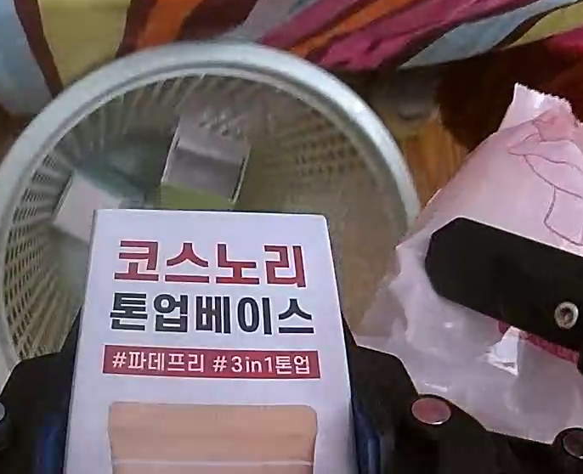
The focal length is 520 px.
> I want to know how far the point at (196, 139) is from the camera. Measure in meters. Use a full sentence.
From where the picture was taken, the point at (196, 139) is about 0.377 meters away.
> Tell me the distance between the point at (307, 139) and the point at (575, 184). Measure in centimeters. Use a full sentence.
The point at (307, 139) and the point at (575, 184) are 22.5 centimeters apart.
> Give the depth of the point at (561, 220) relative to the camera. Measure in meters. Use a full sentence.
The estimated depth of the point at (561, 220) from the camera is 0.113 meters.
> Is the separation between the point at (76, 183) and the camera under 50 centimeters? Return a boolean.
true
